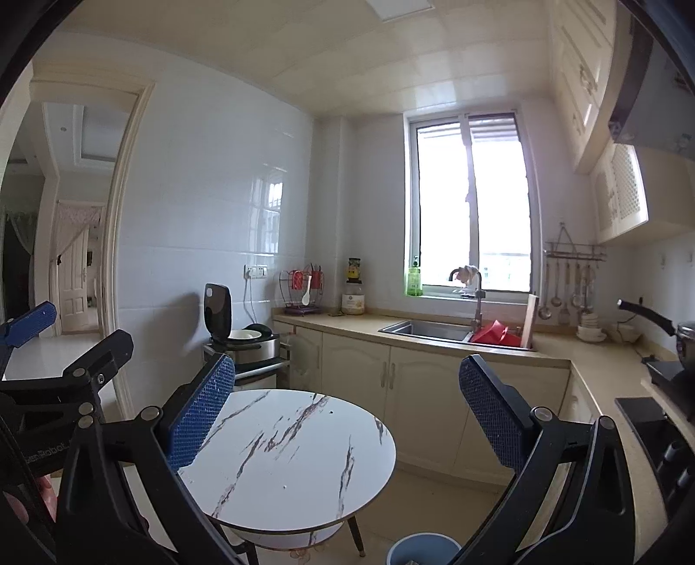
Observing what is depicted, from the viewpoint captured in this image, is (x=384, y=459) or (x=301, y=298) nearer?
(x=384, y=459)

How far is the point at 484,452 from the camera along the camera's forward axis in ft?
3.117

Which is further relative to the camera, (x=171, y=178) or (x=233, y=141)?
(x=233, y=141)

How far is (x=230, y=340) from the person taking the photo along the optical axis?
4.067 feet

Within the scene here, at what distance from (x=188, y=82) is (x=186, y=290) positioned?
4.116ft

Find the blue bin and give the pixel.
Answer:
(423, 550)

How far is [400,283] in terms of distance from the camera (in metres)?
1.834

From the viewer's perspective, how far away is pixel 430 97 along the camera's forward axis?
1.565m

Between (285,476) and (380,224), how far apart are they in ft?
5.693

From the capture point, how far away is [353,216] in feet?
6.668

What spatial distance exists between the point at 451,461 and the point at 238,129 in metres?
2.278

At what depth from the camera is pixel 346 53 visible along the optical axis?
1.169m

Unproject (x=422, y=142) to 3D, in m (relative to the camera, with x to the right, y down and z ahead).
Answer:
(0.623, -1.088, 1.867)

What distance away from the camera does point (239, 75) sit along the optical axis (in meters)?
1.320

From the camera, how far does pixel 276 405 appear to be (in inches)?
28.02

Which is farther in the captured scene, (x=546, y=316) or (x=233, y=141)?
(x=233, y=141)

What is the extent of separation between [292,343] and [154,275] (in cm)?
92.1

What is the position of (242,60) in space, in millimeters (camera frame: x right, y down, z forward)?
(-631, -1353, 1153)

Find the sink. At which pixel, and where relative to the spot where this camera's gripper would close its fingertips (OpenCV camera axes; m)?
[428, 327], offset (0.512, 0.261, 1.432)
